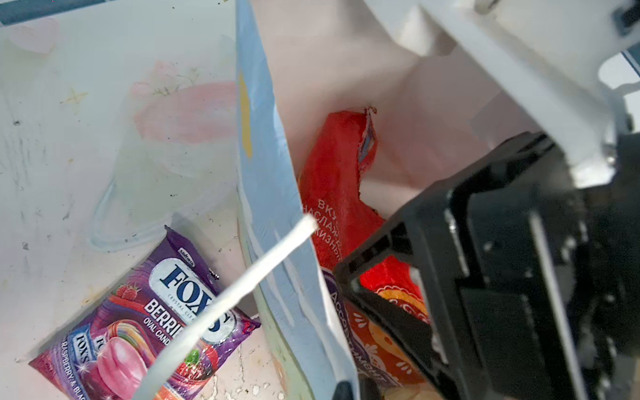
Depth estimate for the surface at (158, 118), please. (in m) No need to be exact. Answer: 0.40
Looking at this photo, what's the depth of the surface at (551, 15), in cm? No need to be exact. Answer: 7
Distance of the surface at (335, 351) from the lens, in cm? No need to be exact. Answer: 10
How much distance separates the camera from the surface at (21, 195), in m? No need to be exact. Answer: 0.37
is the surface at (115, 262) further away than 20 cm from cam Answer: Yes
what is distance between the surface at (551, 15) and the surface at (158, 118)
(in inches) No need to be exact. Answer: 16
